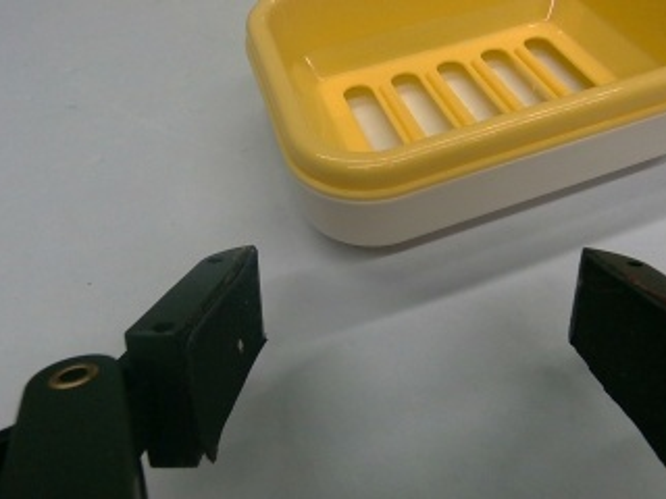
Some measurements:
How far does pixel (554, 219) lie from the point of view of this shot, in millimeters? 127mm.
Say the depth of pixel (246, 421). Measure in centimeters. 10.8cm.
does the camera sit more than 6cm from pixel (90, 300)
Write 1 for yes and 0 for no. 1
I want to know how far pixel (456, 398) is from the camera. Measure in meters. 0.103m.
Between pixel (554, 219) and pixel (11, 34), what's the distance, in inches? 10.1in.
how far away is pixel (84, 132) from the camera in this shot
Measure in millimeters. 177mm.
